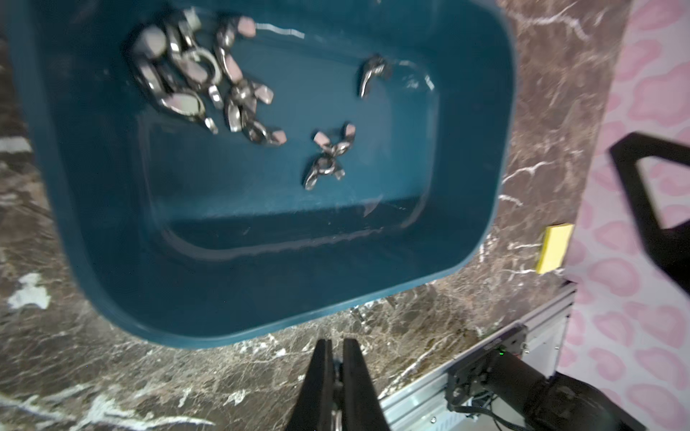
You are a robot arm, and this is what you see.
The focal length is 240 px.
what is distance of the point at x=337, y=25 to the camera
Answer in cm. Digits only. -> 15.3
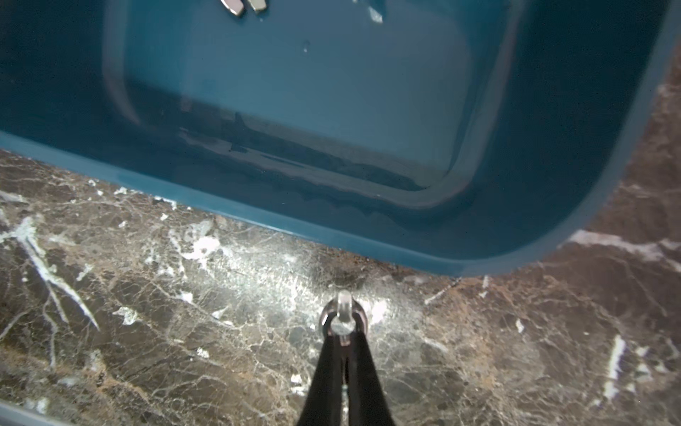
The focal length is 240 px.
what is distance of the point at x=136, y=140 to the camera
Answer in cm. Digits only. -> 13.3
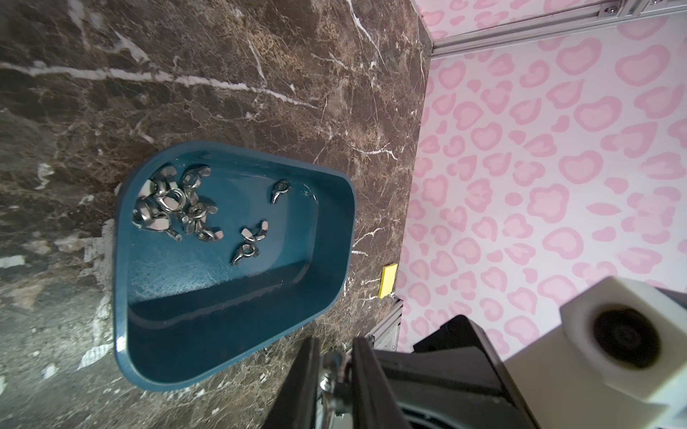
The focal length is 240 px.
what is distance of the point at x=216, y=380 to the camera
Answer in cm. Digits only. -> 26.7
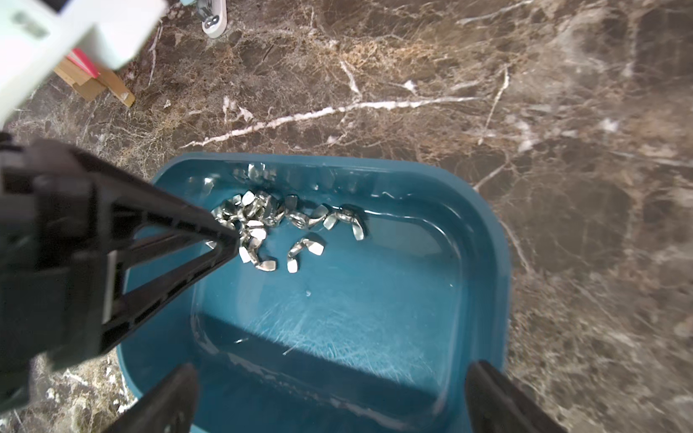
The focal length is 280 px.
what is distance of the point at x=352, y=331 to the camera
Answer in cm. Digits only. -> 20.8
